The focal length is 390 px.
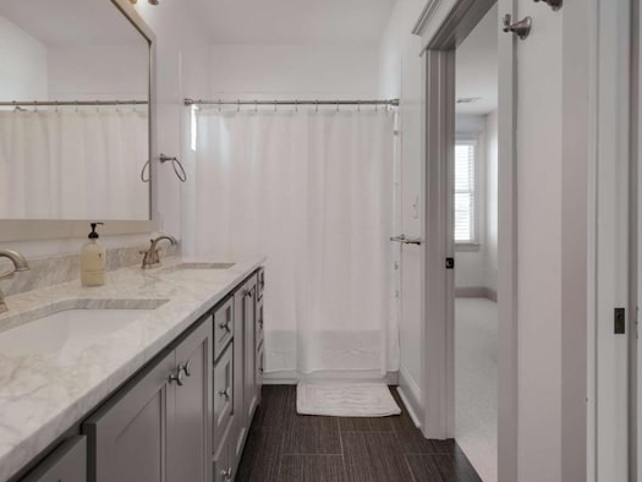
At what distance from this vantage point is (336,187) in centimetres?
267

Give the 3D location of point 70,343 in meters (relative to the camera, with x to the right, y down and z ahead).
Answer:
(-0.69, 0.28, 1.05)

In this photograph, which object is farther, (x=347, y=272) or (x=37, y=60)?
(x=347, y=272)

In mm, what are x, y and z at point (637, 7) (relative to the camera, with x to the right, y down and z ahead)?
(621, -457, 796)

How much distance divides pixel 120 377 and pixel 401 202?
223cm

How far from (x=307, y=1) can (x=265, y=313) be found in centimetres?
209

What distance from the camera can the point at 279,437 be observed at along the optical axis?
2.00 metres

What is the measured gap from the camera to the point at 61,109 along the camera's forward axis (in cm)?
133

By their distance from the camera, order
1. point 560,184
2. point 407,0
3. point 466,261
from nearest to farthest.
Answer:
point 560,184
point 407,0
point 466,261

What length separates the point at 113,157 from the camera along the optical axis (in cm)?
169

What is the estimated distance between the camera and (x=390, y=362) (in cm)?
267

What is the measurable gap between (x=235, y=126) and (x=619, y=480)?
2.53 m

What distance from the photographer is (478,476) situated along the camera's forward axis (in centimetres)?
169

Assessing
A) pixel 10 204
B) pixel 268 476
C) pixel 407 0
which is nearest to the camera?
pixel 10 204

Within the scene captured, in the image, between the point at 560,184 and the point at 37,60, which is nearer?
the point at 560,184

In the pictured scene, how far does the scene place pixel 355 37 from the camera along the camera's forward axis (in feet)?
10.2

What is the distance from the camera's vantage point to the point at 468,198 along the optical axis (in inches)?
228

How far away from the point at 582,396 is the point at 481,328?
3.58 meters

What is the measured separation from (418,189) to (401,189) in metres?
0.46

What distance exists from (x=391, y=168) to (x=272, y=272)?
107 centimetres

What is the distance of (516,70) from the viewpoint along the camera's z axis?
44.6 inches

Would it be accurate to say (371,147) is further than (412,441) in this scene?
Yes

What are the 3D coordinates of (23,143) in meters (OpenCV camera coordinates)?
(-0.89, -0.29, 1.17)
